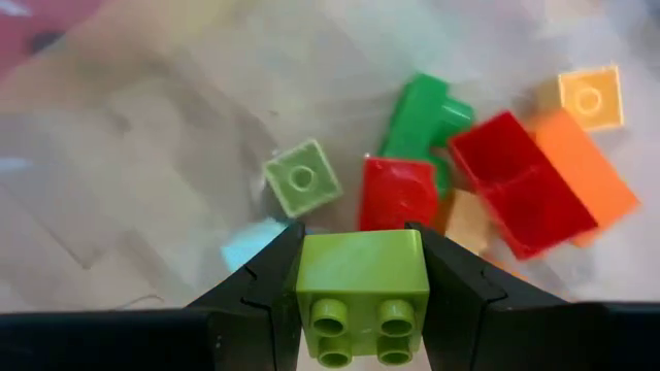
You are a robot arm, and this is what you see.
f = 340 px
Question: Suppose the frame were flipped horizontally; would the lime-green block at (301, 176) then be rightward of the red block at (537, 210)?
Answer: yes

Question: If I'm facing the camera, should I look to my right or left of the red block at (537, 210) to find the lime green block at (363, 281)?
Answer: right

Question: If the lime green block at (363, 281) is ranked as more distant from the camera than the red block at (537, 210), is that ranking correct or wrong?
Answer: wrong

Question: Suppose a depth sensor's output is colored so far things are bright and near things are dark. Which of the lime green block at (363, 281) or the red block at (537, 210) shows up darker?
Answer: the lime green block

